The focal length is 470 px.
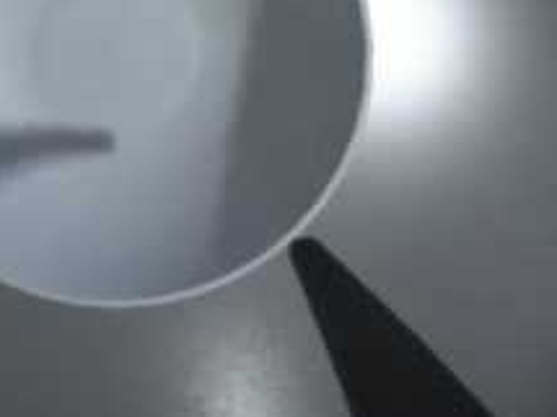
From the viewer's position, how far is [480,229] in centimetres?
26.4

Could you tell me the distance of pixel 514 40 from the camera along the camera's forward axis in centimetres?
20.8

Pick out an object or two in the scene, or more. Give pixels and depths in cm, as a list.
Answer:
- bowl [115, 53]: 15.1 cm

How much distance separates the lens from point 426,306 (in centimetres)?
28.4

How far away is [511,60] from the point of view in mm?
213

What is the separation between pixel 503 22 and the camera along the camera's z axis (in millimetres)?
201

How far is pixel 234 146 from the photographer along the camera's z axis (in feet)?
0.563

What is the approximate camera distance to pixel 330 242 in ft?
0.757

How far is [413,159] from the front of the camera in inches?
8.71

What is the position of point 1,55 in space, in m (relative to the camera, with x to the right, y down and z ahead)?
(-0.097, -0.053, 0.137)
